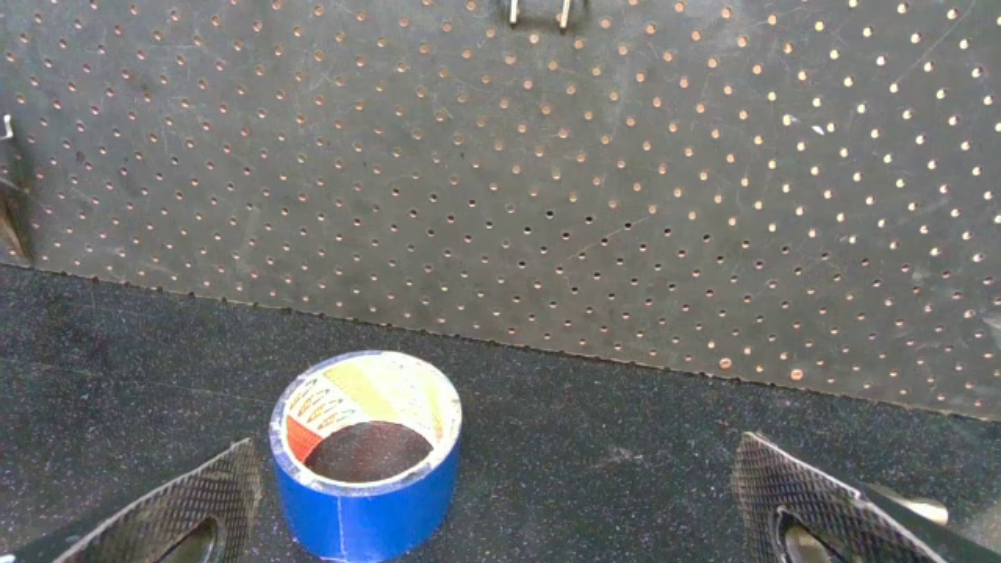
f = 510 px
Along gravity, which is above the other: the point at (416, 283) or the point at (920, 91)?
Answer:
The point at (920, 91)
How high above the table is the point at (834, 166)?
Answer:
Approximately 6.2 inches
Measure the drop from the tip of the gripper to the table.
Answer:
Approximately 6.1 inches
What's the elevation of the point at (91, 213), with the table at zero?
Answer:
Approximately 2.2 inches
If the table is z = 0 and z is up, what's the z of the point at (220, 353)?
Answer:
Approximately 0.0 inches
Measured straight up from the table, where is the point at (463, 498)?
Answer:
Approximately 0.0 inches
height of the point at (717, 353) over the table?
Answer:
Approximately 0.8 inches
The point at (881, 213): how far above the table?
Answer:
Approximately 5.3 inches
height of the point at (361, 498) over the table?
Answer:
Approximately 1.9 inches
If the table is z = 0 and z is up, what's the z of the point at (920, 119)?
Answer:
Approximately 7.4 inches
